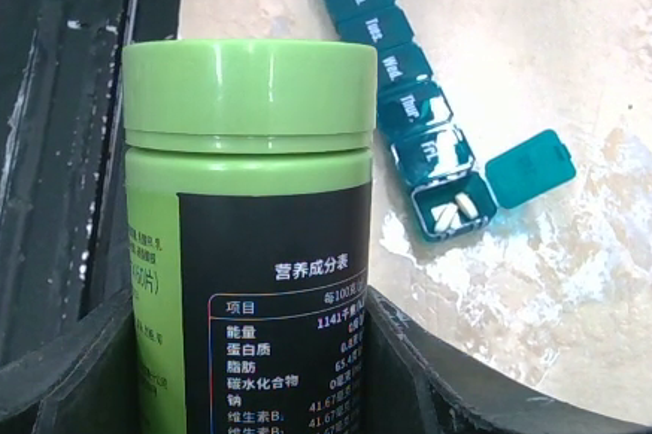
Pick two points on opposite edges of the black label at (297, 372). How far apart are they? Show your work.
Physical size ≈ 3.5 cm
Endpoints: (185, 376), (360, 370)
Size in the image = √((360 - 185)² + (376 - 370)²) = 175 px
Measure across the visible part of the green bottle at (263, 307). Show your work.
Physical size ≈ 4.4 cm
Endpoints: (135, 307), (363, 307)
Size in the image = 363 - 135 = 228 px
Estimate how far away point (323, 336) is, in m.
0.11
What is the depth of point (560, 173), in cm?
28.3
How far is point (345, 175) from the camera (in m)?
0.10
